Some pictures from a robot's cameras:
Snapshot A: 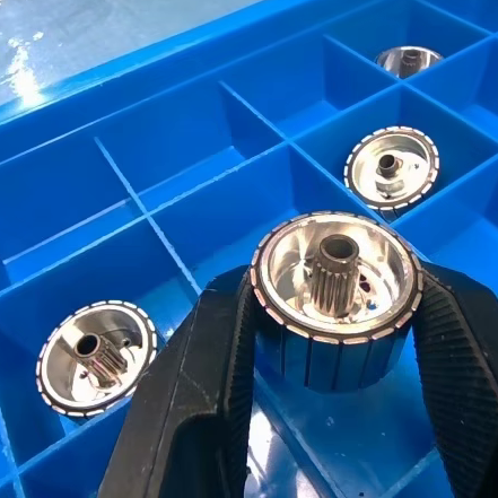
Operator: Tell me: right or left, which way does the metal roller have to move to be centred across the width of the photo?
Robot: left
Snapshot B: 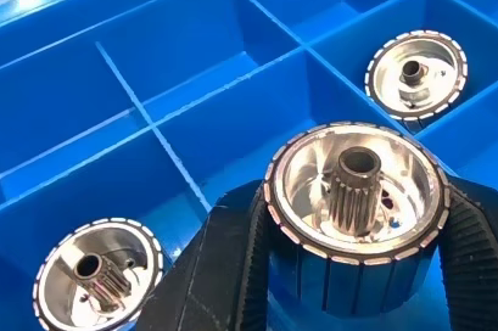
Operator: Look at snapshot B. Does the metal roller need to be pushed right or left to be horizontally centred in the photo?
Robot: left
